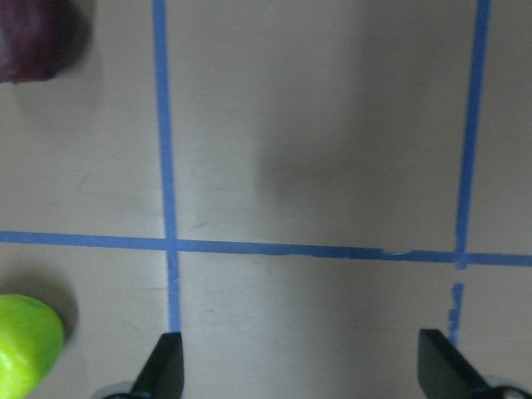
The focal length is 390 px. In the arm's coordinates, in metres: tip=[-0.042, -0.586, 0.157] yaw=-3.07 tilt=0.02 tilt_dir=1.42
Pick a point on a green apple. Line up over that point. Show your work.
Green apple: pixel (32, 332)
Spot straight below the gripper: (285, 244)
Offset right in the image: about -0.200 m
Offset up in the image: about -0.059 m
Image right, in the arm's axes = (cos(yaw), sin(yaw)) = (cos(-3.07), sin(-3.07)) = (-0.997, -0.072)
Image up, in the arm's axes = (-sin(yaw), cos(yaw)) = (0.072, -0.997)
Move = offset right * image right + offset up * image up = -0.200 * (-0.997, -0.072) + (-0.059) * (0.072, -0.997) = (0.195, 0.073) m
Goal = tip + move = (-0.042, -0.586) + (0.195, 0.073) = (0.153, -0.513) m
Distance to move = sqrt(0.195^2 + 0.073^2) = 0.208 m
Lined up to begin with (within 0.02 m)? 0.208 >= 0.02, so no
